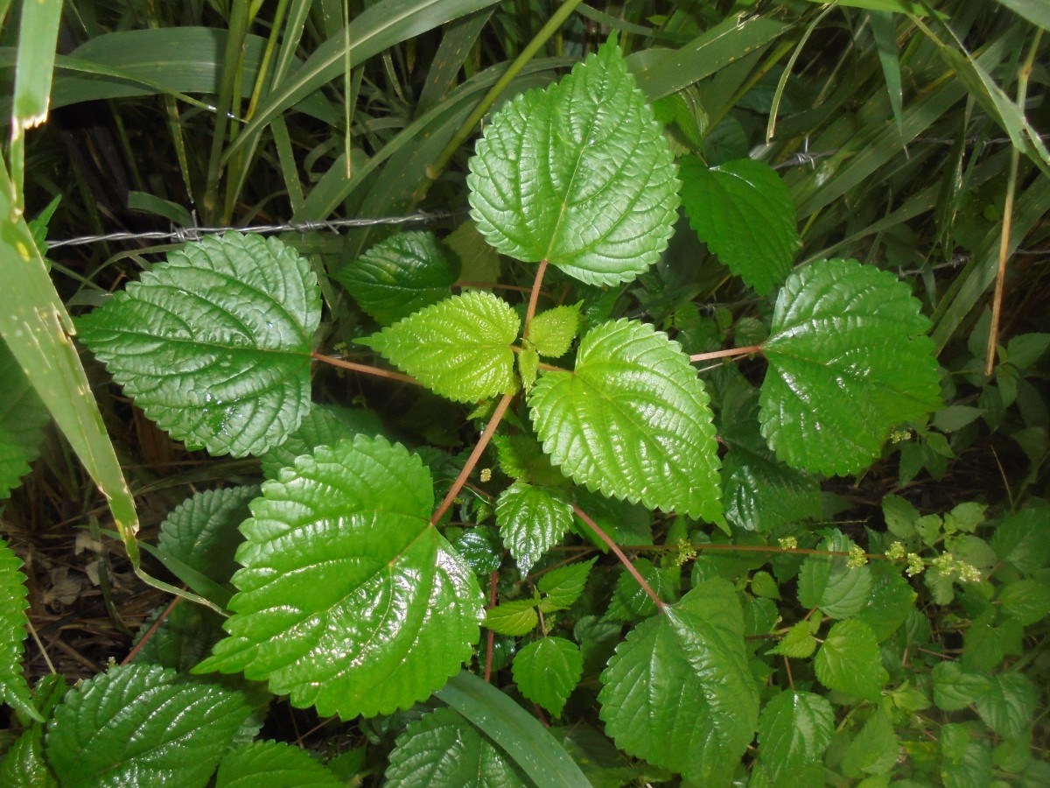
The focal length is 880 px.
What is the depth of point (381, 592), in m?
0.34
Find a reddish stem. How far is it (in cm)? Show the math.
Pixel: (472, 458)
Edges: (434, 524), (510, 394)
Apparent span = sqrt((510 - 434)**2 + (524 - 394)**2) = 151 px
Real span ~ 6.2 cm
Distance = focal length * real span / apparent span = 880 * 6.2 / 151 = 36.1 cm
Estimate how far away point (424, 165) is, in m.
0.53
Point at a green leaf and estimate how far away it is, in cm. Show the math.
Pixel: (350, 585)
Edges: (341, 715), (358, 436)
Apparent span = sqrt((358 - 341)**2 + (715 - 436)**2) = 280 px
Real span ~ 10.7 cm
Distance = focal length * real span / apparent span = 880 * 10.7 / 280 = 33.6 cm
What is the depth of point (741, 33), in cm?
45.6
